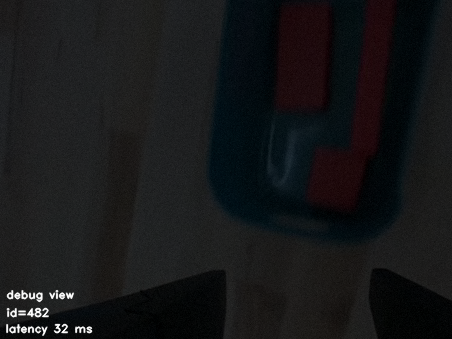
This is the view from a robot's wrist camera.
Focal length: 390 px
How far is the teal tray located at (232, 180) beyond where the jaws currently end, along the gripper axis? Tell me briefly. 0.131 m more.
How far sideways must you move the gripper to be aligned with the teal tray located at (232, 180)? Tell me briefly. Close to 0.028 m to the left.
